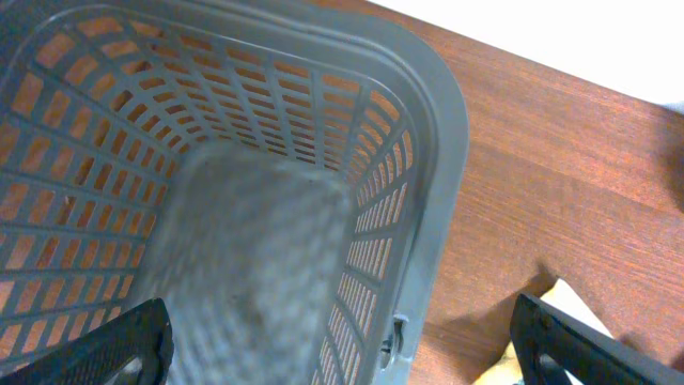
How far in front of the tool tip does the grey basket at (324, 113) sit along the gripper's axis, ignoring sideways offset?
21.1 cm
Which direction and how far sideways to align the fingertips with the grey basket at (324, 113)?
1.5 cm to the left
